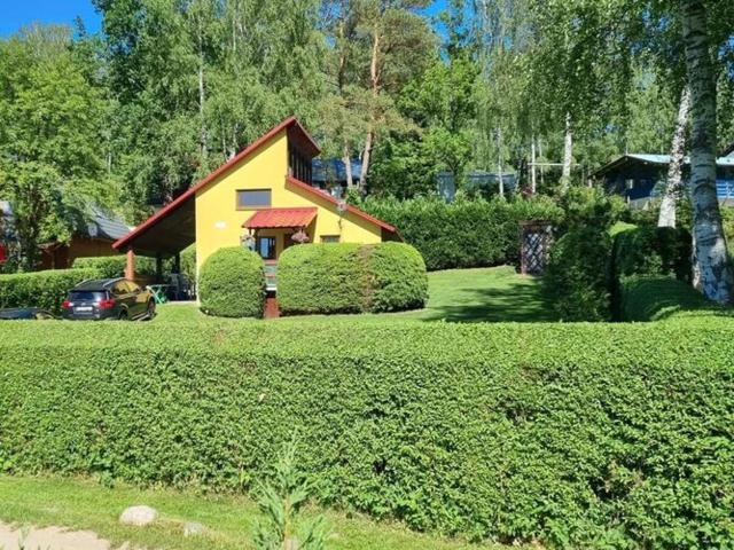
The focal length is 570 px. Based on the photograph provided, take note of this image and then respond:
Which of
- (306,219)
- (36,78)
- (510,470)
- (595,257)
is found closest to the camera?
(510,470)

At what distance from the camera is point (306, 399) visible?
5.05m

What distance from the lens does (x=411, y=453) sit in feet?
15.6

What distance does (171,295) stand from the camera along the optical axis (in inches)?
1055

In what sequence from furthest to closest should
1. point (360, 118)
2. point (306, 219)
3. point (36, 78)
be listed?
point (360, 118)
point (36, 78)
point (306, 219)

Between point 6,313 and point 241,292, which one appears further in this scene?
point 241,292

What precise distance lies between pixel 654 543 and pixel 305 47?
104 ft

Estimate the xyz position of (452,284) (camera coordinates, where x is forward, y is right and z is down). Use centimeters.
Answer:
(2281, 339, 39)

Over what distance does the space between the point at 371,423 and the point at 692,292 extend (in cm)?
485

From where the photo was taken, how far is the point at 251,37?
104 ft

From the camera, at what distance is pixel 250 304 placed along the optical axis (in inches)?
669

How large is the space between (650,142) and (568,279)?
48042 millimetres

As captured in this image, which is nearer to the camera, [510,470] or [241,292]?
[510,470]

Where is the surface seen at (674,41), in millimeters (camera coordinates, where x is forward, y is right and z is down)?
(10586, 5677, -4303)

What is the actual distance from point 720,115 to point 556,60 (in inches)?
131

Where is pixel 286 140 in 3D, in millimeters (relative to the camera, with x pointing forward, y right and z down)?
(23156, -3261, -5435)

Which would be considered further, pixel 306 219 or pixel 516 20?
pixel 516 20

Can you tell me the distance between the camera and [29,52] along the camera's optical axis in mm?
28672

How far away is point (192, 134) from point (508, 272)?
19279 mm

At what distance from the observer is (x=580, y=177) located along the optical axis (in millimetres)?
55469

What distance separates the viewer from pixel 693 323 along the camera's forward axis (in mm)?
4477

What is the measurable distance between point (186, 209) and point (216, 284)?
7.61 meters

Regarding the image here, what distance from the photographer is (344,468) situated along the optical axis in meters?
4.96
